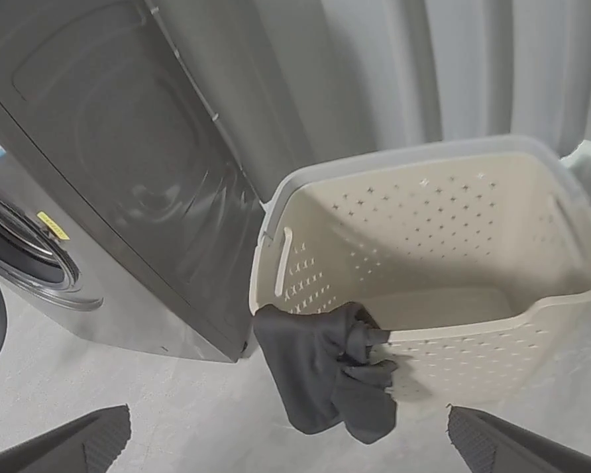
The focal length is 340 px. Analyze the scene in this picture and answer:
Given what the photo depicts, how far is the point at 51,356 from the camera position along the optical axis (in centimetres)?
97.3

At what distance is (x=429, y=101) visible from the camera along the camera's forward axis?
2.521 feet

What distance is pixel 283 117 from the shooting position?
2.820ft

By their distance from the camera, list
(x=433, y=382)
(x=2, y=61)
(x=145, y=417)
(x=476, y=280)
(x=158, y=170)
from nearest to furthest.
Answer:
1. (x=2, y=61)
2. (x=433, y=382)
3. (x=158, y=170)
4. (x=476, y=280)
5. (x=145, y=417)

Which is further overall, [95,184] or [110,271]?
[110,271]

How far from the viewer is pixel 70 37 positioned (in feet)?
1.254

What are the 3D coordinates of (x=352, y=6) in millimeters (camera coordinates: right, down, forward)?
(125, -489, 644)

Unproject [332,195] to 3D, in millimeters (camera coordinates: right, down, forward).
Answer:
(58, -65, 534)

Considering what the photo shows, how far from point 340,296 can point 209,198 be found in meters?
0.327

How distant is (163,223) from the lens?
550 millimetres

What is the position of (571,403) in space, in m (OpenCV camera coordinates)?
(0.467, 0.281, 0.452)

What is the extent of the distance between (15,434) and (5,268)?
596 millimetres

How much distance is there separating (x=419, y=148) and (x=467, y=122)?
430 millimetres

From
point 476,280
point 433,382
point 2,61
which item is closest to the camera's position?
point 2,61

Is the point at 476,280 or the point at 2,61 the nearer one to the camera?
the point at 2,61

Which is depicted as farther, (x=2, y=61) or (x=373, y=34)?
(x=373, y=34)

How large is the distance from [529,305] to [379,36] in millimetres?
602

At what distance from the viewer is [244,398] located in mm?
683

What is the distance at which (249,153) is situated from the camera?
93.1 centimetres

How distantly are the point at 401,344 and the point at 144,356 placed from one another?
2.456 ft

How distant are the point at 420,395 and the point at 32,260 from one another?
0.846 meters

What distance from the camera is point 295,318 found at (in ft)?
1.134

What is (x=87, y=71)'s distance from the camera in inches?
16.23
